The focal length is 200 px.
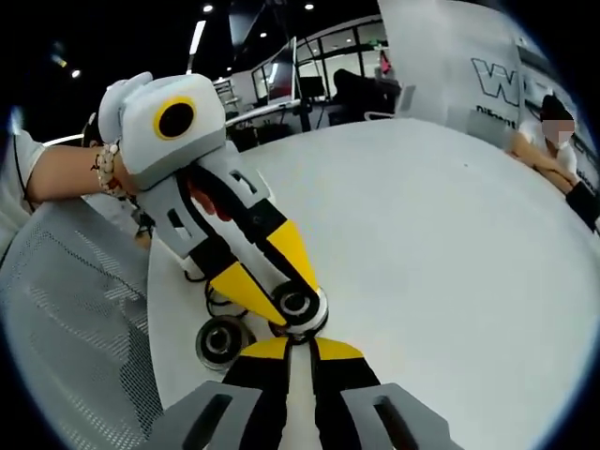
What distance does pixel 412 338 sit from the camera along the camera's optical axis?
0.352 feet

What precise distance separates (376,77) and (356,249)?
2649 mm

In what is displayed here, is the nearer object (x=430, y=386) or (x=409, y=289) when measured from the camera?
(x=430, y=386)

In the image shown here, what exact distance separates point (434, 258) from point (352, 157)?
0.903 feet

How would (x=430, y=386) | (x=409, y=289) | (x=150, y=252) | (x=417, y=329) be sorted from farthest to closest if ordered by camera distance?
(x=150, y=252) > (x=409, y=289) > (x=417, y=329) > (x=430, y=386)

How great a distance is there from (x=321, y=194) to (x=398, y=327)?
19.2 cm

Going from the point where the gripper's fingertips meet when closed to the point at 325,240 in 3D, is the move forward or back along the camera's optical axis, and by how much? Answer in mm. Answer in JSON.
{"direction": "forward", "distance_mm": 66}

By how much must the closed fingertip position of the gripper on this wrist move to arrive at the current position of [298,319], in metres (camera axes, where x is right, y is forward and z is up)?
(-0.006, -0.008, 0.011)

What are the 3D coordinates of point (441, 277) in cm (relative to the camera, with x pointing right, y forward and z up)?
(11.8, 13.7, -3.3)

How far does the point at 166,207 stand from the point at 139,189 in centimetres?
2.8

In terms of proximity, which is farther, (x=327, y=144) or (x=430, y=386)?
(x=327, y=144)

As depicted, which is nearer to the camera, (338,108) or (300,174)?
(300,174)

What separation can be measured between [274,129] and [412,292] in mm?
2707

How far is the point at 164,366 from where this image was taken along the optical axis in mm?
106

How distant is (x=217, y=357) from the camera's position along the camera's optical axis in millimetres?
99

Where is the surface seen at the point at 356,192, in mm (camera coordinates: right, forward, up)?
(72, 253, 61)

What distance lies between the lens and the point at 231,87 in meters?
3.363

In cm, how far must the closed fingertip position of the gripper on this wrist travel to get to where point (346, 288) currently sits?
4.4

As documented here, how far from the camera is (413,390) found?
0.263 ft

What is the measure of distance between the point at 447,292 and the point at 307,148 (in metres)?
0.416

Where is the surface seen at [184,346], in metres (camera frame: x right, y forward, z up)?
(-0.094, 0.121, -0.086)

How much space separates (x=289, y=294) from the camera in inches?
5.08

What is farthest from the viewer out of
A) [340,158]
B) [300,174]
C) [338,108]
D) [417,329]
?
[338,108]

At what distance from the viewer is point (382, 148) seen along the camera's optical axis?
0.391 metres

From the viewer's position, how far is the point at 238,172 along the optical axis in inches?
5.13

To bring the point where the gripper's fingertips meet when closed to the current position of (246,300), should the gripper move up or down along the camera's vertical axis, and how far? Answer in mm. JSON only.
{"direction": "up", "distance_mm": 27}

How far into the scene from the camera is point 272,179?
321mm
